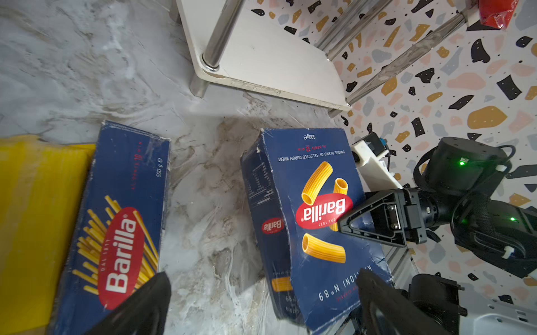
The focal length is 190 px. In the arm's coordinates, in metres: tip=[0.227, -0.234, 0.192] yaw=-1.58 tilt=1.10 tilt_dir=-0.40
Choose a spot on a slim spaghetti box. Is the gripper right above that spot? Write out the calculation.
Slim spaghetti box: at (122, 186)
Where the gripper would land: (174, 282)
Error right in the image ≈ -0.078 m
Error up in the image ≈ 0.081 m
Image right, in the arm's axes = (cos(yaw), sin(yaw)) = (cos(-1.58), sin(-1.58)) = (-0.009, -1.000)
Image up, in the arm's axes = (-sin(yaw), cos(yaw)) = (1.000, -0.009)
Move = error right × image right + error up × image up = -0.078 × (-0.009, -1.000) + 0.081 × (1.000, -0.009) = (0.082, 0.077) m
Target = tip + move = (0.227, -0.234) + (0.082, 0.077) = (0.309, -0.157) m
Distance to move = √(0.082² + 0.077²) = 0.112 m
Lined up (within 0.02 m)? 0.112 ≥ 0.02, so no
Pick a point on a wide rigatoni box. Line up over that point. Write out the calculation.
Wide rigatoni box: at (308, 214)
Where the gripper would land: (174, 282)
Error right in the image ≈ 0.101 m
Error up in the image ≈ 0.064 m
Image right, in the arm's axes = (cos(yaw), sin(yaw)) = (cos(-1.58), sin(-1.58)) = (-0.009, -1.000)
Image up, in the arm's axes = (-sin(yaw), cos(yaw)) = (1.000, -0.009)
Move = error right × image right + error up × image up = 0.101 × (-0.009, -1.000) + 0.064 × (1.000, -0.009) = (0.063, -0.102) m
Target = tip + move = (0.227, -0.234) + (0.063, -0.102) = (0.290, -0.336) m
Distance to move = √(0.063² + (-0.102)²) = 0.120 m
Lined up to begin with (within 0.02 m)? 0.120 ≥ 0.02, so no
